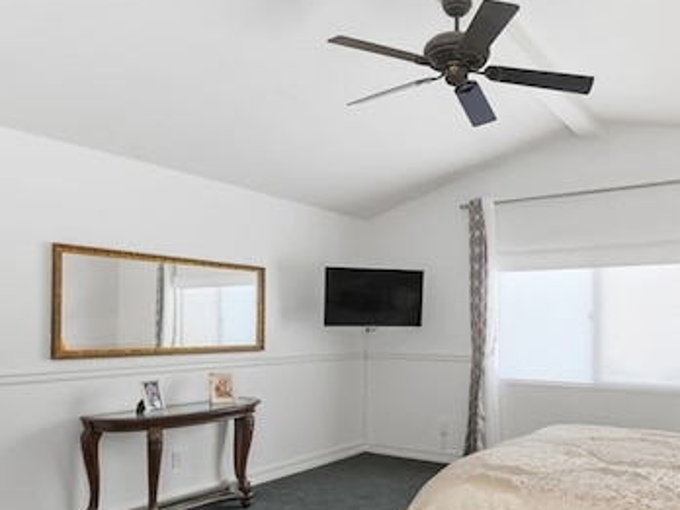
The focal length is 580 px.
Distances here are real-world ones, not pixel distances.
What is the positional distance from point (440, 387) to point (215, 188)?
263 cm

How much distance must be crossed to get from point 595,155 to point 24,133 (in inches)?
157

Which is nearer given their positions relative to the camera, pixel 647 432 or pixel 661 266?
pixel 647 432

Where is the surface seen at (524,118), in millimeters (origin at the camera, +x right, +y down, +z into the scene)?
(1413, -1036, 4275)

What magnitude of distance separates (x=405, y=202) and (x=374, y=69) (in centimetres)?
236

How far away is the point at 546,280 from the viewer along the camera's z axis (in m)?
4.82

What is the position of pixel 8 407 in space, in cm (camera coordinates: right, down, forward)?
(-180, 86, 350)

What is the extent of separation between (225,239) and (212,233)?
13 cm

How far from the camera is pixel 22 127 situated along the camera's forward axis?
11.9 feet

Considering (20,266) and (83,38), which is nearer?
(83,38)

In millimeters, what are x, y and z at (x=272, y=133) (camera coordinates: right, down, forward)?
(-420, -805, 4089)

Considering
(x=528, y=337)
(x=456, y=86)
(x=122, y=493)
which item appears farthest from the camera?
(x=528, y=337)

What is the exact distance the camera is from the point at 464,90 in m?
2.70

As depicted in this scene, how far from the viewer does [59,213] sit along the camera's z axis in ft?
12.5

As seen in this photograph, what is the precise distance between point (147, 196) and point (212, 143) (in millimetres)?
582

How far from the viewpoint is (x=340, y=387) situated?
18.3 feet

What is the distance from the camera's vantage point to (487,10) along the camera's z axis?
82.1 inches

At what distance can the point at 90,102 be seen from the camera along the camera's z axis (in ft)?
11.4

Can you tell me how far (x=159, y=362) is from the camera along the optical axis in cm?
424

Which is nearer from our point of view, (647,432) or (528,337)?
(647,432)

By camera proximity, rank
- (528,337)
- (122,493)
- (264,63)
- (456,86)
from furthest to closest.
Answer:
(528,337) → (122,493) → (264,63) → (456,86)

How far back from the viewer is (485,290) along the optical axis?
16.3 ft

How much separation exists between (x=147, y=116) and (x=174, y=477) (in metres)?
2.45
